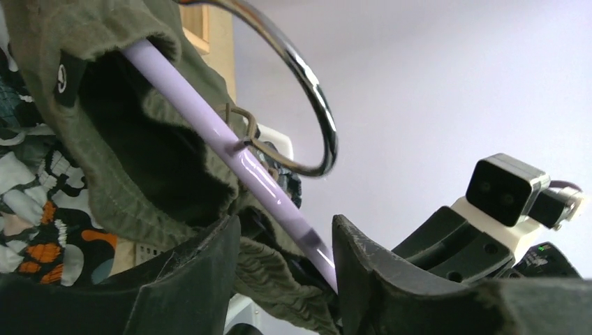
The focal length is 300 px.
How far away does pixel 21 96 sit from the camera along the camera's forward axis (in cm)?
19.6

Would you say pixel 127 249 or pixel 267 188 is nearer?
pixel 267 188

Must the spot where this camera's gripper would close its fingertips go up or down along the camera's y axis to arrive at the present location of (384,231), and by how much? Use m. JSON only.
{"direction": "down", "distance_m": 0.098}

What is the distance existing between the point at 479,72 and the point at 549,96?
0.397ft

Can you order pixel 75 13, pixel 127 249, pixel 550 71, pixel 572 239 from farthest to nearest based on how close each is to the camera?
pixel 572 239, pixel 550 71, pixel 127 249, pixel 75 13

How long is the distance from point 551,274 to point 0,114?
40.0 centimetres

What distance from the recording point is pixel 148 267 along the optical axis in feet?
0.264

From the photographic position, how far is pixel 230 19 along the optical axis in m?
0.604

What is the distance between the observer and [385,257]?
8.9 centimetres

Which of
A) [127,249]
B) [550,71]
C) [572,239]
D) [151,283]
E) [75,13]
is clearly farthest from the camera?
[572,239]

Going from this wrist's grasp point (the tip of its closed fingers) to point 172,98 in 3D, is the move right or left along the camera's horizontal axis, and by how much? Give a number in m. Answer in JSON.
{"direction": "left", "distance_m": 0.044}

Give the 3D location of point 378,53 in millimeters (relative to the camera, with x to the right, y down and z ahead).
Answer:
(151, -226, 577)

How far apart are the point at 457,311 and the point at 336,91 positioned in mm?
600

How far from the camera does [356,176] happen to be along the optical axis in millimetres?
611

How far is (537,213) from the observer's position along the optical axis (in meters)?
0.206

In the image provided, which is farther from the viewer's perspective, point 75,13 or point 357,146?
point 357,146

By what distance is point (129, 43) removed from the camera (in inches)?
4.44

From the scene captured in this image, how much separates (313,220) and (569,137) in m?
0.488

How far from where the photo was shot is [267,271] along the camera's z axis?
0.640 ft

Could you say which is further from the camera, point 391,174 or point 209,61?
point 391,174

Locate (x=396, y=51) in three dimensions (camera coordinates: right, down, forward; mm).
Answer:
(182, -227, 569)

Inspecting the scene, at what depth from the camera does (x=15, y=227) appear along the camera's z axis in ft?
0.677

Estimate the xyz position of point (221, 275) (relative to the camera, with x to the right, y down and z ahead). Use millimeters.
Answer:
(-28, 37, 107)

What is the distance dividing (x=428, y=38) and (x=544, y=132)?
263mm

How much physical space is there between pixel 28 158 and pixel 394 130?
0.533m

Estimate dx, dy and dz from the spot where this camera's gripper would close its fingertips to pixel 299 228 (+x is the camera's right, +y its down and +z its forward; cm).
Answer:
(0.7, 0.3, -0.5)

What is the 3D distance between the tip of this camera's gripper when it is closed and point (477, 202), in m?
0.163
